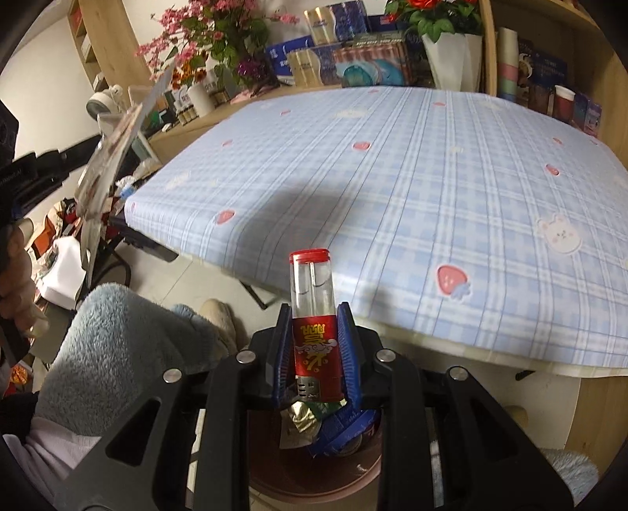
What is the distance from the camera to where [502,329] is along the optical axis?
0.427ft

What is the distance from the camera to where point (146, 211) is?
39.5 centimetres

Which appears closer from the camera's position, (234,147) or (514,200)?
(514,200)

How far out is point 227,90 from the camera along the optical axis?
1.070 metres

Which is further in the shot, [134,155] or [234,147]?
[134,155]

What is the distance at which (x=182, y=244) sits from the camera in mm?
305

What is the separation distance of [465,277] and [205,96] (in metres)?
1.382

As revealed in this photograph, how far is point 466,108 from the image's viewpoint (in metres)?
0.351

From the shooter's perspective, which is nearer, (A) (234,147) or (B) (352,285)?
(B) (352,285)

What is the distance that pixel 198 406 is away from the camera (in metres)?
0.062

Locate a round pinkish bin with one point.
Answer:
(314,482)

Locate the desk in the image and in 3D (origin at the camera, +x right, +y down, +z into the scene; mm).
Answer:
(432, 177), at (131, -83, 238)

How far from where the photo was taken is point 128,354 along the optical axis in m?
0.210

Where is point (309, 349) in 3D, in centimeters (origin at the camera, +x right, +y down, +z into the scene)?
(-0.3, 4.7, 11.0)

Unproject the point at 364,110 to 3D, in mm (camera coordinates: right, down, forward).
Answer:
(97, -276, 409)

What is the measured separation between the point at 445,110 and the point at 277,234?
398 mm

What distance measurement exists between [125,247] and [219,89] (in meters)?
1.239

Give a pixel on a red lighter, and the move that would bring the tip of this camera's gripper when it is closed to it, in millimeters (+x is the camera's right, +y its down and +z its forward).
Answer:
[314,326], offset (-1, 0, -15)

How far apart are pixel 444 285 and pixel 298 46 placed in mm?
1051

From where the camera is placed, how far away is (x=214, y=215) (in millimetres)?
293
